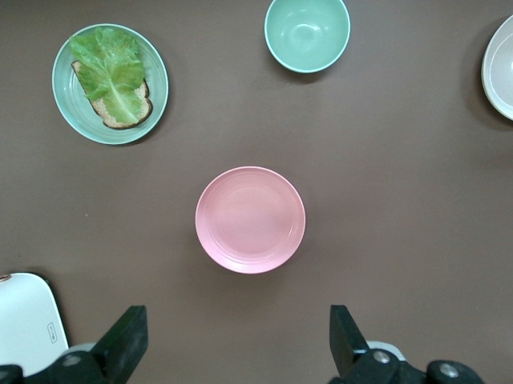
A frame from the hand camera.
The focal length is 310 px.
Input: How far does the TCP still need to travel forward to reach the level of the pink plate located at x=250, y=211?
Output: 16.3 in.
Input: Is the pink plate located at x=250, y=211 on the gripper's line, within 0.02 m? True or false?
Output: True.
